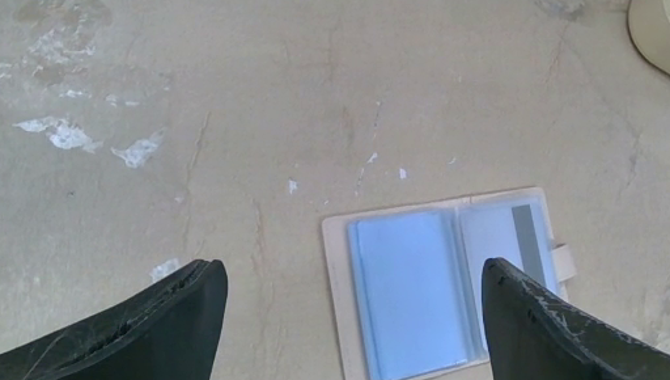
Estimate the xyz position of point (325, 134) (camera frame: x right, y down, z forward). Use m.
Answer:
(-0.005, -0.034, 0.348)

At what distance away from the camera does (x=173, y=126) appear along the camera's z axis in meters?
0.327

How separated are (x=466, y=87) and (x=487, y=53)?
0.033m

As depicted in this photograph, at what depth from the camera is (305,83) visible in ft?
1.149

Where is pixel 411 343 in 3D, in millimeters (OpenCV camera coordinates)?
(46, 92, 335)

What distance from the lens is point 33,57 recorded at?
0.314 m

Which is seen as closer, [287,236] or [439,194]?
[287,236]

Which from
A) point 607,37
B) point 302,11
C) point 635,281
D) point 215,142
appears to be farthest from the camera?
point 607,37

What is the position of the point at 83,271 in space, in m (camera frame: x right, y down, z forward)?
(-0.130, 0.042, 0.303)

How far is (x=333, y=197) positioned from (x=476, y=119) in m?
0.115

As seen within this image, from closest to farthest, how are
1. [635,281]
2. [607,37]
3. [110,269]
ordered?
[110,269] → [635,281] → [607,37]

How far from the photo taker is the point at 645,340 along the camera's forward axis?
381 millimetres

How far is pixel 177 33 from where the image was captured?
0.336 m

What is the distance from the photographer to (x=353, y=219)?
34.3 cm

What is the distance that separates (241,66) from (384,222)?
0.127 m

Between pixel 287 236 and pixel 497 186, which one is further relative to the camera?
pixel 497 186

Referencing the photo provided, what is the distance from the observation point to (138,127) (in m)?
0.322

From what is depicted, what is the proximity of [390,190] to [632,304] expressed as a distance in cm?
19.6

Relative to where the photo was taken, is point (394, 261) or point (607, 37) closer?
point (394, 261)

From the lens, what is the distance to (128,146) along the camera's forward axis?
1.046 ft

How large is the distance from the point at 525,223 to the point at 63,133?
0.277 m

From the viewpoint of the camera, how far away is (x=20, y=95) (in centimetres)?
31.0

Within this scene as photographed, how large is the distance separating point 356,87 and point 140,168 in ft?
0.452
